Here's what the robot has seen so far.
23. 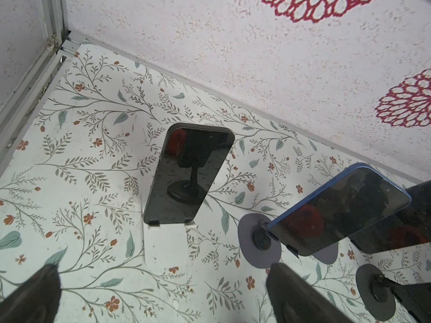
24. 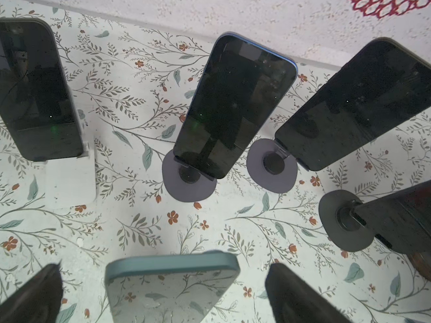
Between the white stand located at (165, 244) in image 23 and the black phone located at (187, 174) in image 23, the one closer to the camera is the black phone.
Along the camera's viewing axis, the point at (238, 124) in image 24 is 22.2 cm out.
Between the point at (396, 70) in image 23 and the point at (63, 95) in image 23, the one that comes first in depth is the point at (63, 95) in image 23.
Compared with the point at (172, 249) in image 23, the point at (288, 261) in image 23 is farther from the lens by 9.3 cm.
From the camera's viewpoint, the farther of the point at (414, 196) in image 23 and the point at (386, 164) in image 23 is the point at (386, 164) in image 23.
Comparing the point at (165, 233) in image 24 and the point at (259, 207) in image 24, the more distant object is the point at (259, 207) in image 24.
